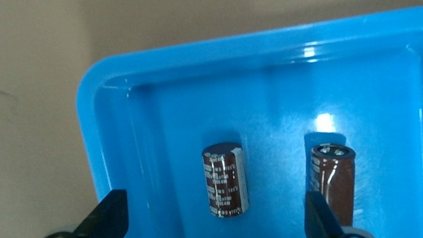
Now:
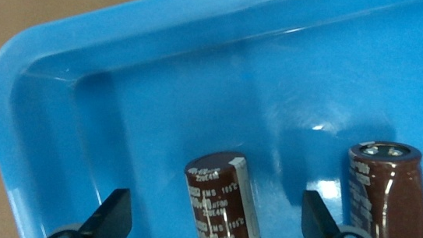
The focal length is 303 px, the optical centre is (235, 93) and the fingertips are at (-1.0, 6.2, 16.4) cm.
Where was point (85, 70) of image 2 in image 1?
[137, 82]
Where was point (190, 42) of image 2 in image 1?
[209, 69]
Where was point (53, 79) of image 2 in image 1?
[117, 88]
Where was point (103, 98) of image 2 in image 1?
[147, 100]
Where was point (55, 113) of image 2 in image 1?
[116, 109]
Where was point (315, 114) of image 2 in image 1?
[291, 121]
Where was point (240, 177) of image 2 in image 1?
[237, 160]
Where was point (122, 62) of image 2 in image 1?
[163, 78]
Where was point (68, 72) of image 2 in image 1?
[126, 83]
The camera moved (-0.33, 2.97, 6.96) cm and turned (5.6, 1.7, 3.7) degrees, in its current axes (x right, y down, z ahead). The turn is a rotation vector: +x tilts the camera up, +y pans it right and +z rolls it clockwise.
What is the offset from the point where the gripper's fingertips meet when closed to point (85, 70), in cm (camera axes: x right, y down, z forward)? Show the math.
In image 1: (137, 82)
Lens distortion: small
Without the rotation = (137, 82) rotated by (-5.6, -1.7, -3.7) degrees = (127, 118)
Shift in y = 118 - 70 = 48 px
Pixels from centre = 118 - 93 = 25 px
Depth = (focal length * move down - pixels from centre * move ahead) / shift = (303 * 2.97 - 25 * 6.96) / 48 = (899.91 - 174) / 48 = 725.91 / 48 = 15.1 cm
Right of the camera = (x - centre x) * depth / focal length = (85 - 235) * 15.1 / 303 = -7.5 cm
Down from the camera = (y - centre y) * depth / focal length = (70 - 93) * 15.1 / 303 = -1.1 cm
Offset = (right, down, depth) - fingertips = (-7.5, -1.1, 15.1) - (-1.0, 6.2, 16.4) = (-6.5, -7.3, -1.3) cm
Is that point where the fingertips would close? no
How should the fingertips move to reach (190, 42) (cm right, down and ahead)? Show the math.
In image 1: (209, 69)
Lens distortion: small
Without the rotation = (209, 69) rotated by (-5.6, -1.7, -3.7) degrees = (199, 101)
Shift in y = 101 - 42 = 59 px
Pixels from centre = 101 - 93 = 8 px
Depth = (focal length * move down - pixels from centre * move ahead) / shift = (303 * 2.97 - 8 * 6.96) / 59 = (899.91 - 55.68) / 59 = 844.23 / 59 = 14.3 cm
Right of the camera = (x - centre x) * depth / focal length = (190 - 235) * 14.3 / 303 = -2.1 cm
Down from the camera = (y - centre y) * depth / focal length = (42 - 93) * 14.3 / 303 = -2.4 cm
Offset = (right, down, depth) - fingertips = (-2.1, -2.4, 14.3) - (-1.0, 6.2, 16.4) = (-1.1, -8.6, -2.1) cm
Is that point where the fingertips would close? no
